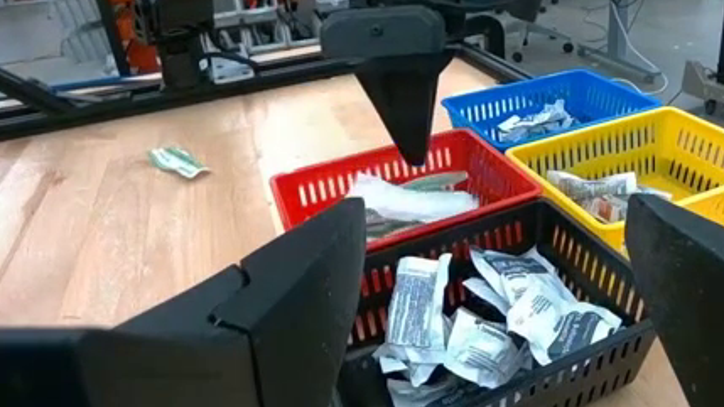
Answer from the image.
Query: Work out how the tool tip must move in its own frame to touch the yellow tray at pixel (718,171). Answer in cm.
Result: right by 18.6 cm, down by 11.2 cm, forward by 25.7 cm
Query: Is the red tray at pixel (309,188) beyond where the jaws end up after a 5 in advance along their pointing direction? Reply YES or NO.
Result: YES
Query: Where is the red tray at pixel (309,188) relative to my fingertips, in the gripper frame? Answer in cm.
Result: left by 10.2 cm, down by 12.0 cm, forward by 24.8 cm
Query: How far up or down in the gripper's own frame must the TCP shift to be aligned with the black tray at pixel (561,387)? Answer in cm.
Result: down by 13.6 cm
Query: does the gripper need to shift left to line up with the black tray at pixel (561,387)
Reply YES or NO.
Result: NO
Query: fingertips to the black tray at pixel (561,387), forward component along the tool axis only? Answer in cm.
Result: roughly 8.8 cm
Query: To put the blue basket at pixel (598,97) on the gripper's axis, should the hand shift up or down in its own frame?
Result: down
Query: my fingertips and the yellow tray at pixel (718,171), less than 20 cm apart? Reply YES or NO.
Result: NO
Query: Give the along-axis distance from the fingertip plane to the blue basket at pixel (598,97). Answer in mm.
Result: roughly 385 mm
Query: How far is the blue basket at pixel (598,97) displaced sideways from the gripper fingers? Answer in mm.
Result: right by 133 mm
